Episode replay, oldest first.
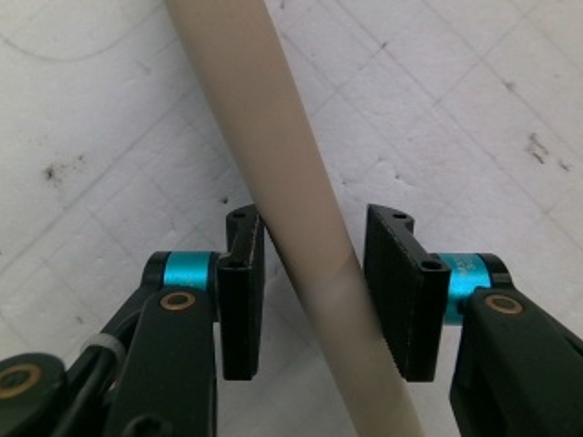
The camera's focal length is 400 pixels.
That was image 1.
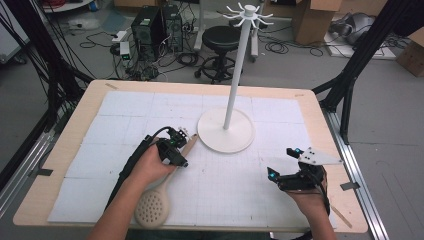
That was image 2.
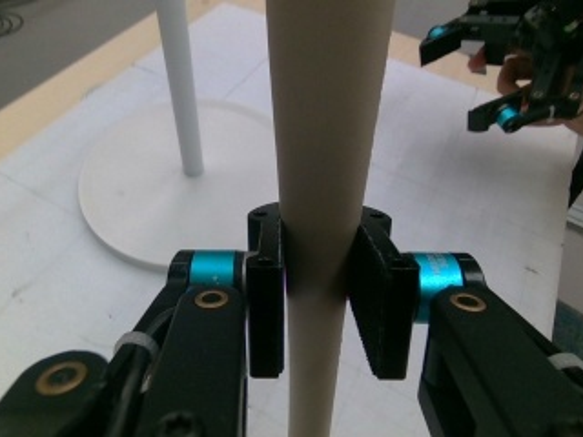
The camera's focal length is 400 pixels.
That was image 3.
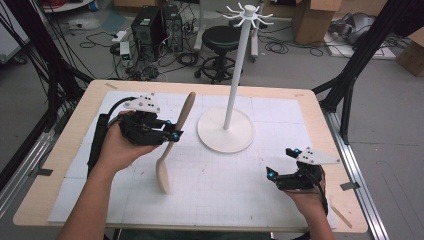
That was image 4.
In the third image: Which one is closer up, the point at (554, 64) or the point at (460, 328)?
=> point at (460, 328)
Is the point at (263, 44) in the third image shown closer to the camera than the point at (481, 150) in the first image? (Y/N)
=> N
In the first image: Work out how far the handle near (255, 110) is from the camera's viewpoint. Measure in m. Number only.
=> 0.081
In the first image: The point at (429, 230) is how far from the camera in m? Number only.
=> 0.120
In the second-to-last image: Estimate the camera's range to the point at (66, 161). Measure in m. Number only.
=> 0.378
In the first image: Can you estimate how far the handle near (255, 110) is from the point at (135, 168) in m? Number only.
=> 0.053
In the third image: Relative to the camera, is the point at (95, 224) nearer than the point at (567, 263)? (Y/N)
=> Y
